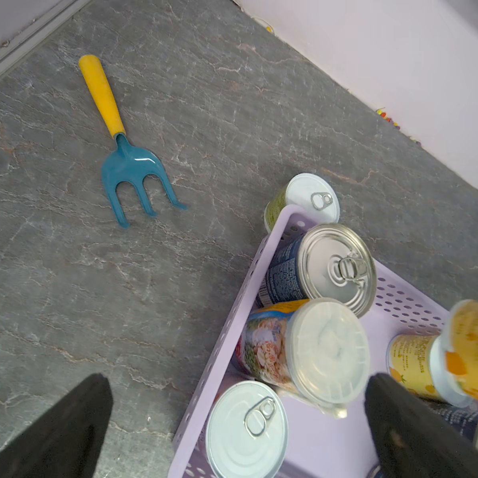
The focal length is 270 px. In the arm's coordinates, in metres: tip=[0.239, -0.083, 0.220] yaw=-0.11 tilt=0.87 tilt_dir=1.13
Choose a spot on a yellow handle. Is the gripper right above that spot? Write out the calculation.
Yellow handle: pixel (91, 65)
Where the gripper would land: (160, 353)
Gap right in the picture ≈ -0.112 m
Gap up in the picture ≈ 0.306 m
Picture right, in the arm's axes = (cos(yaw), sin(yaw)) = (cos(-0.11), sin(-0.11)) = (0.994, -0.110)
Picture up, in the arm's axes = (-sin(yaw), cos(yaw)) = (0.110, 0.994)
Move = gap right × picture right + gap up × picture up = -0.112 × (0.994, -0.110) + 0.306 × (0.110, 0.994) = (-0.078, 0.316) m
New position = tip + move = (0.239, -0.083) + (-0.078, 0.316) = (0.161, 0.233) m
Length of the move = √((-0.078)² + 0.316²) = 0.325 m
Lined up (within 0.02 m)? 0.325 ≥ 0.02, so no
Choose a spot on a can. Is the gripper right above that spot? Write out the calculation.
Can: pixel (306, 191)
Where the gripper would land: (160, 353)
Gap right in the picture ≈ 0.149 m
Gap up in the picture ≈ 0.170 m
Picture right, in the arm's axes = (cos(yaw), sin(yaw)) = (cos(-0.11), sin(-0.11)) = (0.994, -0.110)
Picture up, in the arm's axes = (-sin(yaw), cos(yaw)) = (0.110, 0.994)
Move = gap right × picture right + gap up × picture up = 0.149 × (0.994, -0.110) + 0.170 × (0.110, 0.994) = (0.167, 0.153) m
New position = tip + move = (0.239, -0.083) + (0.167, 0.153) = (0.406, 0.070) m
Length of the move = √(0.167² + 0.153²) = 0.226 m
Lined up (within 0.02 m)? 0.226 ≥ 0.02, so no
